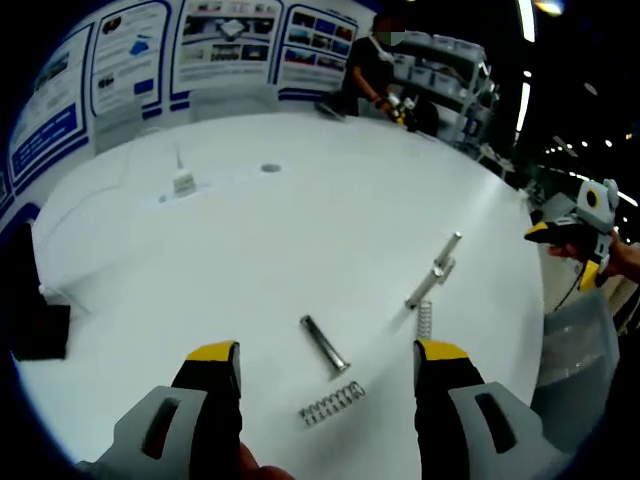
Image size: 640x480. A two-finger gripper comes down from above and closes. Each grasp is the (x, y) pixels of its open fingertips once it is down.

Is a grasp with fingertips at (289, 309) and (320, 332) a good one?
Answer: No

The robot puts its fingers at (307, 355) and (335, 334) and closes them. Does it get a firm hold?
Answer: Yes

